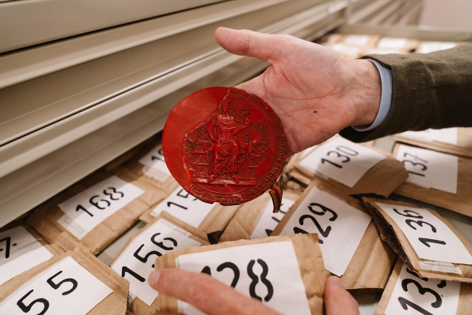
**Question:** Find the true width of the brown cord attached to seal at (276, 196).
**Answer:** around 0.010 m

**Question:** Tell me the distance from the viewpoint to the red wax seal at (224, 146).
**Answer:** around 0.279 m

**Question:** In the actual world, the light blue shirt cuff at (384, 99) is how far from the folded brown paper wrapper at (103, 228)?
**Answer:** around 0.323 m

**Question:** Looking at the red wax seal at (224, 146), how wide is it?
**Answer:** around 0.113 m

